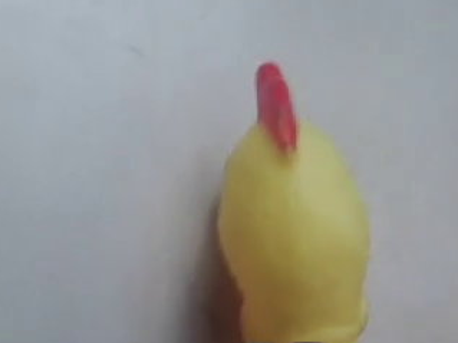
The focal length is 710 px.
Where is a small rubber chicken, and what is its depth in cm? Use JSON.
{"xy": [293, 213], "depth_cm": 16.3}
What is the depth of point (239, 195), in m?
0.171
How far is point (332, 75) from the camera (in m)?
0.243
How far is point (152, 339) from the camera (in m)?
0.193
